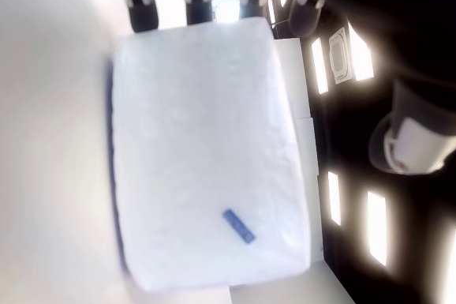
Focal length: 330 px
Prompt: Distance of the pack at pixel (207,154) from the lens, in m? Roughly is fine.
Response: 0.11m

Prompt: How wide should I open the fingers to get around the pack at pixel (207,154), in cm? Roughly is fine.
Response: 7cm

